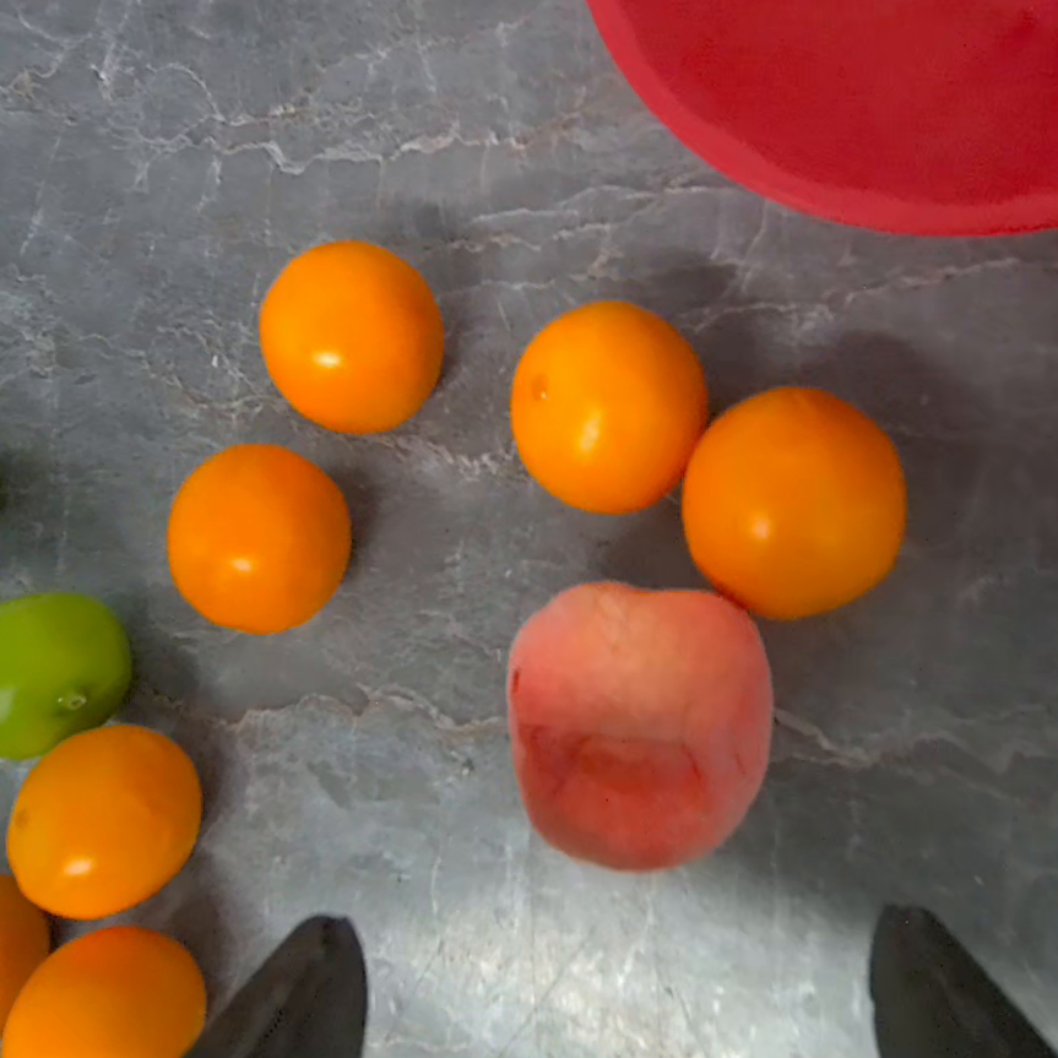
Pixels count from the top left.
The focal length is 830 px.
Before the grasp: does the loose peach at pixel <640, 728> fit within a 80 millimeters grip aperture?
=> Yes
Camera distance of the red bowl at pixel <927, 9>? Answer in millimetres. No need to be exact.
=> 131 millimeters
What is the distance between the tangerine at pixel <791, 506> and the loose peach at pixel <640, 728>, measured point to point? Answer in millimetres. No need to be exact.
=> 35 millimeters
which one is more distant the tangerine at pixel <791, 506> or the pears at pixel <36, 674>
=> The pears
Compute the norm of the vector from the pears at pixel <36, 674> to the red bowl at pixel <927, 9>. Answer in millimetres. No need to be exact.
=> 194 millimeters
